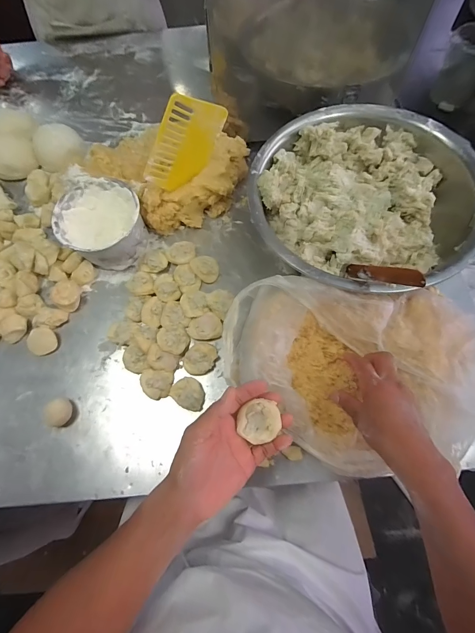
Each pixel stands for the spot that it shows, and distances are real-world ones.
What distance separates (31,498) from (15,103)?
94.7 centimetres

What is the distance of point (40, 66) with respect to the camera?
883 millimetres

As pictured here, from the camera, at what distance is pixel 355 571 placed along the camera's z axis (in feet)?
1.608

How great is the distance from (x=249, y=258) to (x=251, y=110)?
424mm

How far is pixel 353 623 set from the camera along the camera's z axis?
17.36 inches

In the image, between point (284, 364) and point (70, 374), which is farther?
point (70, 374)

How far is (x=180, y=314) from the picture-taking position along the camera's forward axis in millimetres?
569

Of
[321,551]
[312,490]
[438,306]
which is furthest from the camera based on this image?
[312,490]

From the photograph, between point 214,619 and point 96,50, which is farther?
point 96,50

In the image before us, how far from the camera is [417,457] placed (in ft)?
1.154

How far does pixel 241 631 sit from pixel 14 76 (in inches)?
49.46

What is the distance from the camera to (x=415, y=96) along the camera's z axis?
2.084m

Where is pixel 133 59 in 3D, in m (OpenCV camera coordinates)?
(-0.286, -0.709, 0.873)

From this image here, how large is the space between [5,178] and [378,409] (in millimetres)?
893

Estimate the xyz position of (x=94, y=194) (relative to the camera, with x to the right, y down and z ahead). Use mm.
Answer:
(-277, -237, 614)

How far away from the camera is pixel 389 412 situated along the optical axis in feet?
1.226

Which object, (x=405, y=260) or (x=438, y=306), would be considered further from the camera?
(x=405, y=260)

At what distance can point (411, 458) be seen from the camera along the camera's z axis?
35.3cm

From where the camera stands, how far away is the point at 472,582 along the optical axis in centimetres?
31.4

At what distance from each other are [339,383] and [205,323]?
0.249 meters

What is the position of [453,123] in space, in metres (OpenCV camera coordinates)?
(1.328, -1.189, 1.947)

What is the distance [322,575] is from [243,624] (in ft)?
0.728

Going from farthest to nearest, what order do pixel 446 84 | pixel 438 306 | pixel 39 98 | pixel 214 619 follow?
pixel 446 84, pixel 39 98, pixel 438 306, pixel 214 619
